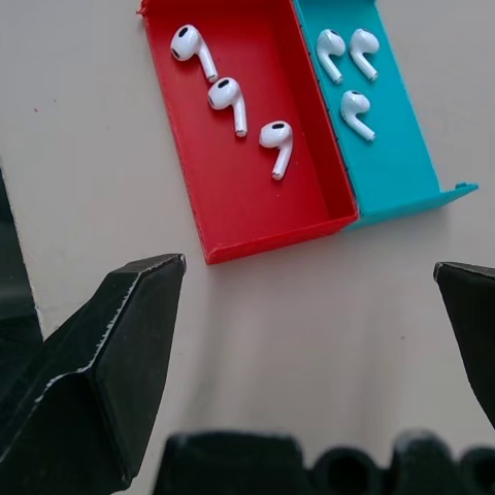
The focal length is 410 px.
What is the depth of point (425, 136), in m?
0.244
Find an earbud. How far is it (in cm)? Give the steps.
Location: (224, 95)
Edge pixels: (214, 83), (245, 118)
Span in the image = √((245 − 214)² + (118 − 83)²) = 47 px
True span ≈ 2.3 cm
Distance = focal length × true span / span in the image = 410 × 2.3 / 47 = 20.1 cm
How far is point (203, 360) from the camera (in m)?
0.189
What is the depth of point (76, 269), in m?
0.185
